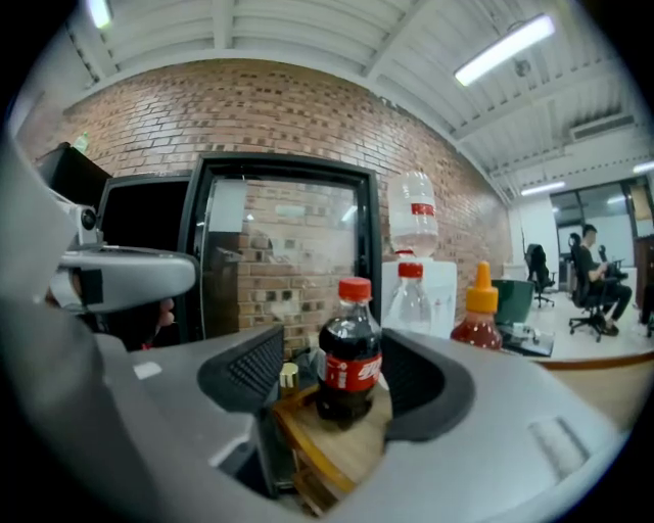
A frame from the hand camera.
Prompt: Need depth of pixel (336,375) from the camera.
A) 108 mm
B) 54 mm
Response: A)

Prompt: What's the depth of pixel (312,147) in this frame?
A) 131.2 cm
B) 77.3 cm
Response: B)

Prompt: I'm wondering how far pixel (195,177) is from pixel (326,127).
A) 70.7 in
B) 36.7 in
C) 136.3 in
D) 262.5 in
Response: B)

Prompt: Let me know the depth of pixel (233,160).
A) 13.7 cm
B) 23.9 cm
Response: B)

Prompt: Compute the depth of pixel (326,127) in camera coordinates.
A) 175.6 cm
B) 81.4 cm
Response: B)

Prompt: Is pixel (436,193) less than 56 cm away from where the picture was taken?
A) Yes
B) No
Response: B)

